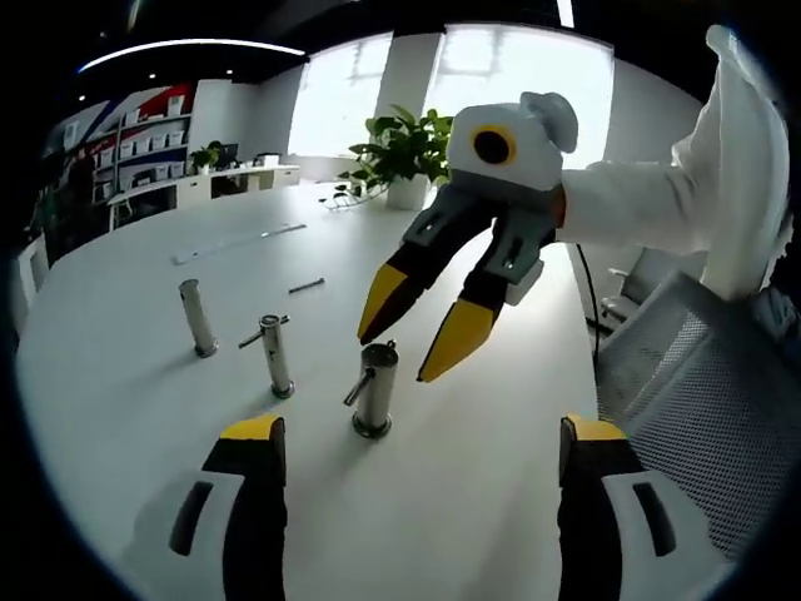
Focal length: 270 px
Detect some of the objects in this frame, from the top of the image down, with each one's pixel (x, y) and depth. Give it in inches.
- green potted plant: [404, 154]; 28.2 in
- white cabinet: [288, 177]; 105.0 in
- metal cylindrical post: [269, 326]; 5.5 in
- metal cylindrical post: [205, 344]; 6.8 in
- metal cylindrical post: [372, 418]; 6.0 in

